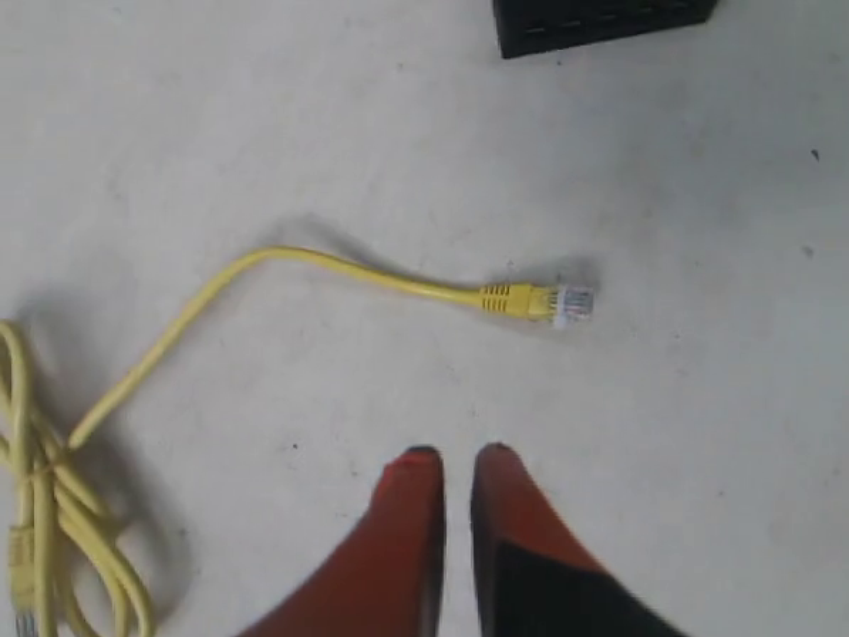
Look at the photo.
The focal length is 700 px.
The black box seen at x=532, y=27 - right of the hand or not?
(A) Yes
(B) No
(A) Yes
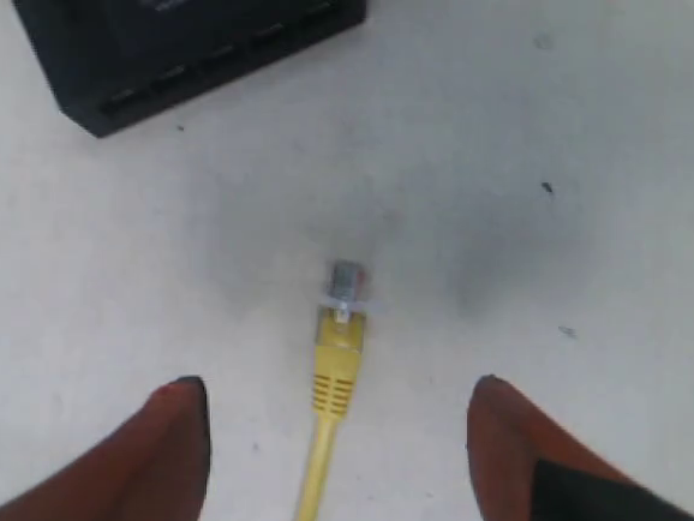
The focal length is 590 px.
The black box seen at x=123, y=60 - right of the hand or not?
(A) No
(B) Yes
(A) No
